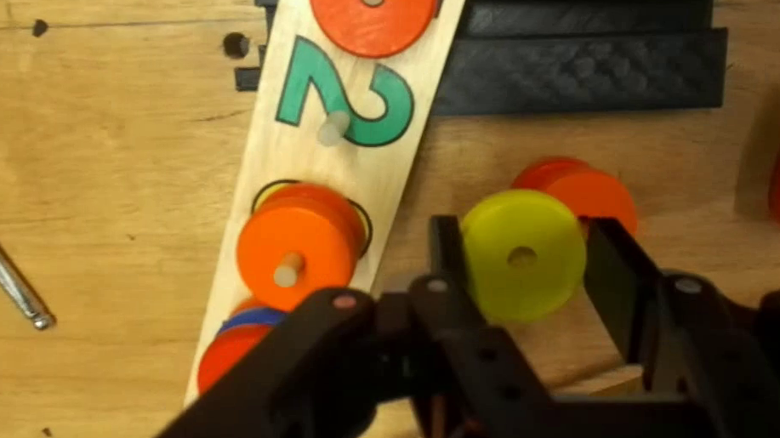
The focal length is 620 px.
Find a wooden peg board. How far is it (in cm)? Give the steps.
Pixel: (363, 170)
Edges: (248, 138), (403, 186)
Apparent size = sqrt((403 - 248)^2 + (186 - 138)^2) = 162 px
Actual size ≈ 5.2 cm
Depth = focal length * actual size / apparent size = 620 * 5.2 / 162 = 19.9 cm
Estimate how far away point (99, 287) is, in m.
0.24
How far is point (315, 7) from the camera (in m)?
0.18
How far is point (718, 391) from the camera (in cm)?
8.9
